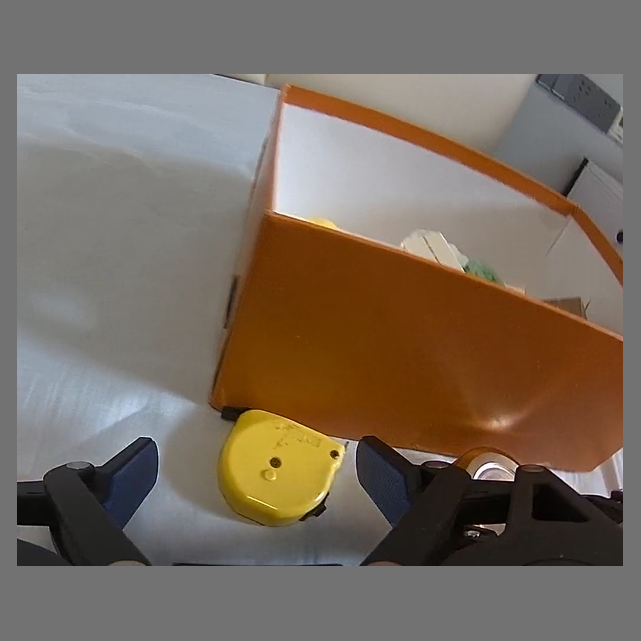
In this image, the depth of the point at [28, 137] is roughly 33.9 centimeters.
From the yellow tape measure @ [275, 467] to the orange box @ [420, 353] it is 7.9 centimeters.
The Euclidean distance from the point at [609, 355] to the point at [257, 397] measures 17.7 centimeters.
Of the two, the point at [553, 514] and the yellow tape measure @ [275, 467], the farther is the yellow tape measure @ [275, 467].
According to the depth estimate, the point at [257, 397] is 20.1 centimeters from the camera.
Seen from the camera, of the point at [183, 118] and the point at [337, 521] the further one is the point at [183, 118].
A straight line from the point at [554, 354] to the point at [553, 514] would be 12.0 centimeters long.
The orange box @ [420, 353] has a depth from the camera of 18.1 centimeters.
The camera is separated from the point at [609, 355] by 18.4 centimeters.
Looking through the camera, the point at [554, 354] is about 18.3 centimeters away.
